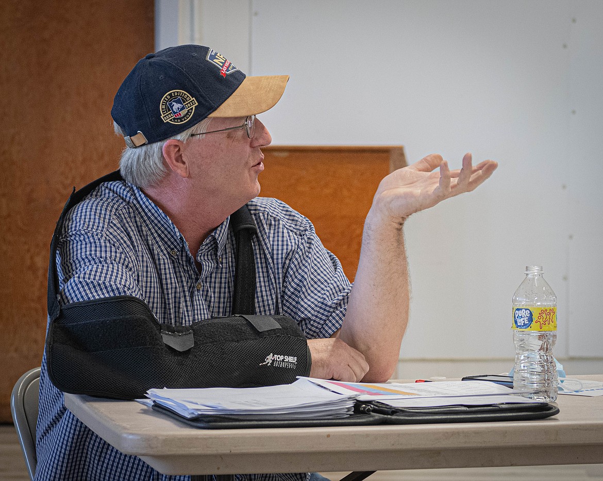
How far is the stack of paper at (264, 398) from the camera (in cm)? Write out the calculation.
Endpoints: (148, 397), (356, 397)
Real span ≈ 29.0 cm
Span in the image = 356 - 148 = 208 px
Focal length ≈ 2560 px
Distance from the camera = focal length * real span / span in the image = 2560 * 29.0 / 208 = 356.9 cm
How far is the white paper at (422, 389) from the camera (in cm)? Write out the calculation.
Endpoints: (325, 387), (513, 392)
Real span ≈ 27.2 cm
Span in the image = sqrt((513 - 325)^2 + (392 - 387)^2) = 188 px
Distance from the camera = focal length * real span / span in the image = 2560 * 27.2 / 188 = 370.4 cm
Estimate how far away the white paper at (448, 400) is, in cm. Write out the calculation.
Endpoints: (384, 403), (529, 398)
Real span ≈ 20.6 cm
Span in the image = sqrt((529 - 384)^2 + (403 - 398)^2) = 145 px
Distance from the camera = focal length * real span / span in the image = 2560 * 20.6 / 145 = 363.7 cm
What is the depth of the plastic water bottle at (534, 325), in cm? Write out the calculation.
Endpoints: (533, 266), (535, 399)
Real span ≈ 19.8 cm
Span in the image = sqrt((535 - 533)^2 + (399 - 266)^2) = 133 px
Distance from the camera = focal length * real span / span in the image = 2560 * 19.8 / 133 = 381.1 cm
